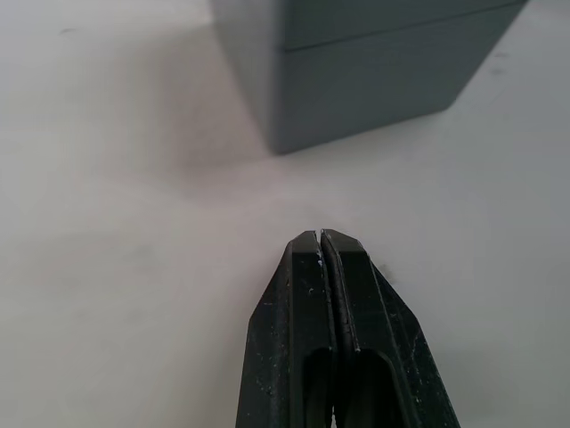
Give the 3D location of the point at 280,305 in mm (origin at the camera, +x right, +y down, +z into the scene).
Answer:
(-1, 18, 68)

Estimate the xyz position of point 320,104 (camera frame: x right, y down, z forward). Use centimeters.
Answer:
(1.1, -3.3, 10.7)

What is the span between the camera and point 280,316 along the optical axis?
0.218ft

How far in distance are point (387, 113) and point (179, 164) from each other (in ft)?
0.24

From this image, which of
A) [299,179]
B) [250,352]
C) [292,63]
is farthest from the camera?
[299,179]

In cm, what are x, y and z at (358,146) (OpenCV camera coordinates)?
(2.4, -2.2, 11.7)

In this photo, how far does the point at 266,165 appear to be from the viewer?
11.9 centimetres

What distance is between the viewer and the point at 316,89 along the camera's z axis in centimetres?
10.0

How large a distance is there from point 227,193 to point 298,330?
0.207 feet

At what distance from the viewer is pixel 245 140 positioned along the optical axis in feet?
0.40

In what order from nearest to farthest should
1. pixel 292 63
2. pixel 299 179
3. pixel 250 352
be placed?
pixel 250 352
pixel 292 63
pixel 299 179

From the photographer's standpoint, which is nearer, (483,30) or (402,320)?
(402,320)

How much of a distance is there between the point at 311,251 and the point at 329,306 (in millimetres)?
16

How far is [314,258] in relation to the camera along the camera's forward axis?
0.08 meters

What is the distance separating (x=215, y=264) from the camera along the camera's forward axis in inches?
3.87

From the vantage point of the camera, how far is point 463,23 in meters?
0.10

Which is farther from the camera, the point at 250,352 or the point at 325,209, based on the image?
the point at 325,209

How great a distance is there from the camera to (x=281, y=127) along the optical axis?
0.11 m

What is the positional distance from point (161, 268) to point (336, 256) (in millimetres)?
51

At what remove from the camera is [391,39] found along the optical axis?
0.09m

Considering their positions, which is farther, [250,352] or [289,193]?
[289,193]

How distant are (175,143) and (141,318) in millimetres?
61
